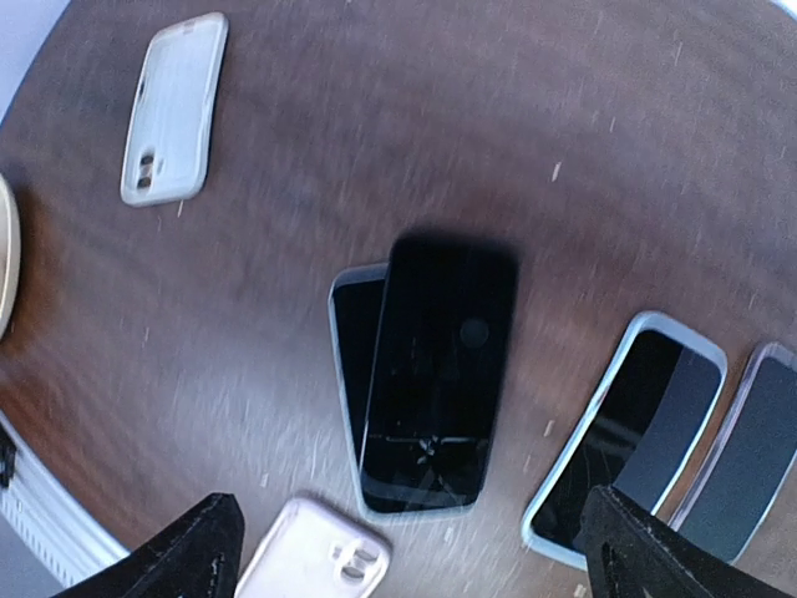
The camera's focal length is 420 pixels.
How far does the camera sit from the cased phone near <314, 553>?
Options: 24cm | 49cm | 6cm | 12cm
24cm
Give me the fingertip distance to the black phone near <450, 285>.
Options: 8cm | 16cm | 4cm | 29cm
16cm
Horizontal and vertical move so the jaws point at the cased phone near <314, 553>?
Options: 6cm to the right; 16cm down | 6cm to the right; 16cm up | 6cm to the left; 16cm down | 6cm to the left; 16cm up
6cm to the left; 16cm down
